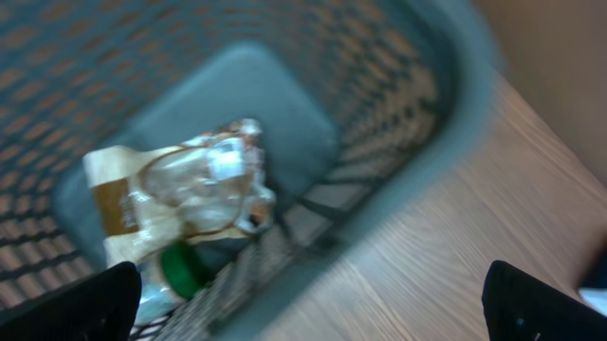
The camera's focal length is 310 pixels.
Tell me how wide the white printed label seen at 226,162 is.
a. 41 mm
b. 84 mm
a
What depth does the camera see the white printed label seen at 226,162 at?
a. 630 mm
b. 389 mm
b
